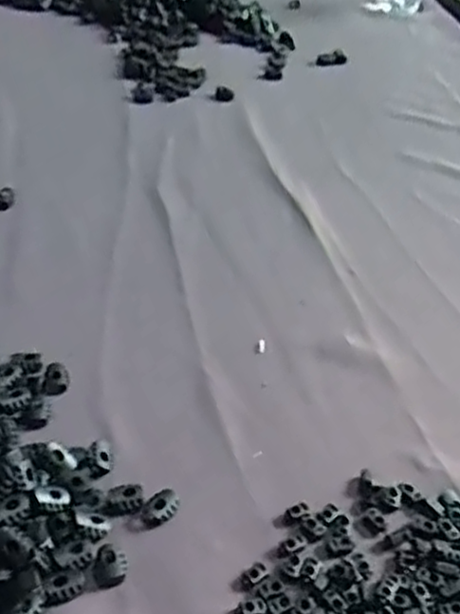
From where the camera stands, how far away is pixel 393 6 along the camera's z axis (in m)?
1.152

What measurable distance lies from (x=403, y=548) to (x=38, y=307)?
0.314 m

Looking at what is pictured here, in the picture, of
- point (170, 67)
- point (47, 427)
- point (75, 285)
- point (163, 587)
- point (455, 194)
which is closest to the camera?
point (163, 587)

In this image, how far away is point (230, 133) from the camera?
0.803 metres

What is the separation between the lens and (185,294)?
0.596m

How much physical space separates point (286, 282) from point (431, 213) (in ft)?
0.620

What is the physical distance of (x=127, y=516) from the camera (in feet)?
1.399

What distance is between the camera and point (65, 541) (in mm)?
404

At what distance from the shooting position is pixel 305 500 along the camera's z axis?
0.444m

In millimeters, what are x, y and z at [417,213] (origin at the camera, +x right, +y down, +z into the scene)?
(174, -86, 721)

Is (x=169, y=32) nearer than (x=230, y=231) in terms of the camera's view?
No

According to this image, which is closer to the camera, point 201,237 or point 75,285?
point 75,285

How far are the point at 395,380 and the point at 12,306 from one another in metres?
0.287

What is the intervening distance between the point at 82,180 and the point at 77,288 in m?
0.166

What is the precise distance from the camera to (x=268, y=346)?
55.1 cm

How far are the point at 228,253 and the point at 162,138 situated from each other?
0.645 ft

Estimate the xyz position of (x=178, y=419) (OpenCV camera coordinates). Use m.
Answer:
(-0.034, 0.074, 0.486)

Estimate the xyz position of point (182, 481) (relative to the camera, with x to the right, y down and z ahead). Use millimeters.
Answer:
(-29, 106, 447)

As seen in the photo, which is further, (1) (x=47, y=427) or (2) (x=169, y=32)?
(2) (x=169, y=32)

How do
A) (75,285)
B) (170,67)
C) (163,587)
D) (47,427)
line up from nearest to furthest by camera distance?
(163,587)
(47,427)
(75,285)
(170,67)

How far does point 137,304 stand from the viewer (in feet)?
1.903

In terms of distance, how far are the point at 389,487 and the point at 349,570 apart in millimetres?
70

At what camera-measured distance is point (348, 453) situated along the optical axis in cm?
48.4
